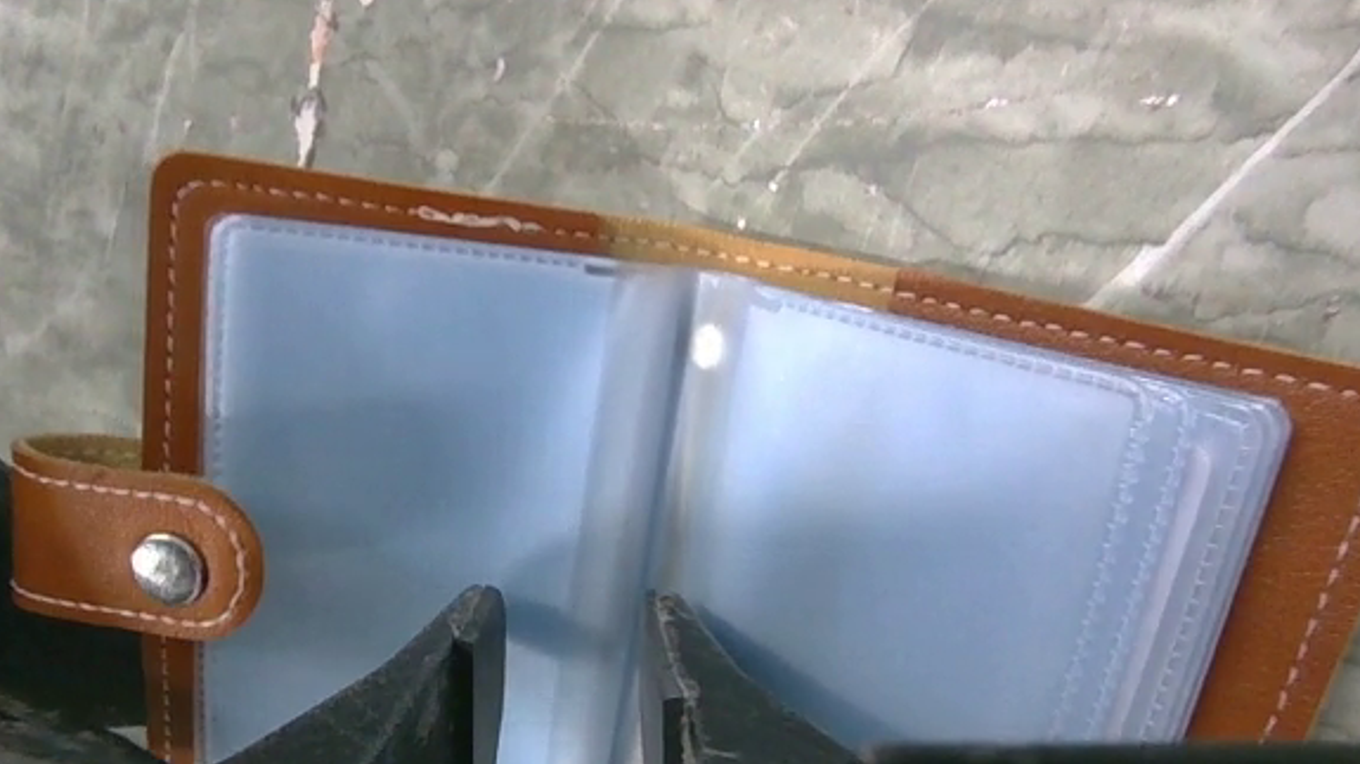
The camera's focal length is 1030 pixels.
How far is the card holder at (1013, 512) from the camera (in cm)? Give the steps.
Actual size ≈ 16.6 cm
Opposite edges: (28, 443), (1342, 654)
Size in pixels = √((1342 - 28)² + (654 - 443)²) = 1331 px
Distance from the camera = focal length × actual size / size in pixels = 1030 × 16.6 / 1331 = 12.8 cm
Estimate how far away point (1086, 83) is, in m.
0.116
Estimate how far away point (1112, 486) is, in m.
0.116
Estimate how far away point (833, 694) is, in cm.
13.7
